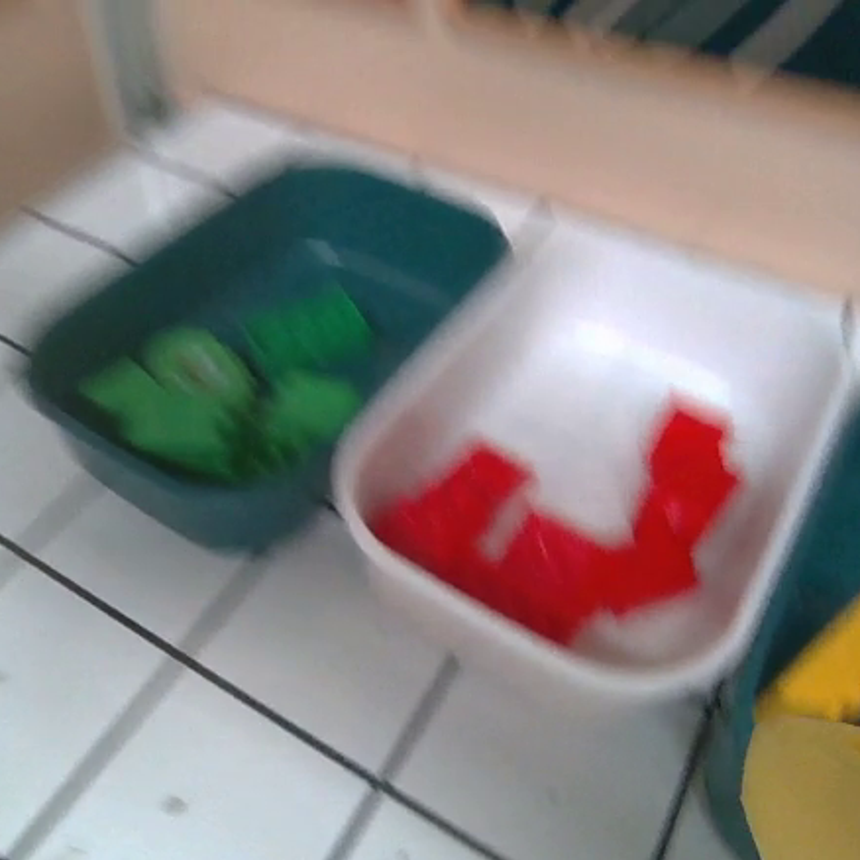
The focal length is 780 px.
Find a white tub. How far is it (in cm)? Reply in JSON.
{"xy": [599, 354], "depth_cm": 43.7}
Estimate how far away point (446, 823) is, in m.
0.290
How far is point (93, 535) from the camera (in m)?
0.372
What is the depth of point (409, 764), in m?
0.304
